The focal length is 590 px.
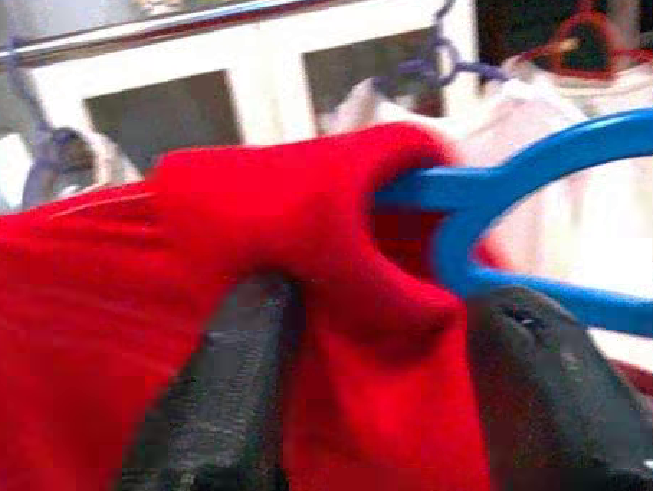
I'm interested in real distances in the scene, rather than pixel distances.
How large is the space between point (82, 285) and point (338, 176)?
0.226 feet

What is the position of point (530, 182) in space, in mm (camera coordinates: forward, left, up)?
(91, -32, 10)

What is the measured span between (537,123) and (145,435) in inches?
18.30

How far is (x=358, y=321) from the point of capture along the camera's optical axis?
9.2 cm

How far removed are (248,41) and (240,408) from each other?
91.2cm

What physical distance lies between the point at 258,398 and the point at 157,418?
0.011 meters

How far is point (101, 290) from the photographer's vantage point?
12.2 centimetres

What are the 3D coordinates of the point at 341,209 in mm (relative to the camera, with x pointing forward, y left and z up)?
(81, -2, 5)

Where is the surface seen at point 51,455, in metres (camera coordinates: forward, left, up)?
(0.139, 0.066, -0.050)

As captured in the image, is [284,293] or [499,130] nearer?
[284,293]

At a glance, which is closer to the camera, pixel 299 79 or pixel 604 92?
pixel 604 92

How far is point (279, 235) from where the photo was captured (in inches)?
3.45

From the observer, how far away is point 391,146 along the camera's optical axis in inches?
3.54

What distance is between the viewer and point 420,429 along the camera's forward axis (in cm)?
9.3

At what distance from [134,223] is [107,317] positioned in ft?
0.075

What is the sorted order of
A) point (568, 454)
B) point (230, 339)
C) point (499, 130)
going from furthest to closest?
point (499, 130) > point (230, 339) > point (568, 454)

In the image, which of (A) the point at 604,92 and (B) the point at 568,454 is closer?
(B) the point at 568,454

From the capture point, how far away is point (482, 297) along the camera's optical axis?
3.49 inches

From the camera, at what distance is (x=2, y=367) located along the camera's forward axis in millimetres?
138

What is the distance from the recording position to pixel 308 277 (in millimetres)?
89

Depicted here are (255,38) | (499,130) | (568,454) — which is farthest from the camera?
(255,38)

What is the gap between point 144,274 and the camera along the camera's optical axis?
11.6 centimetres
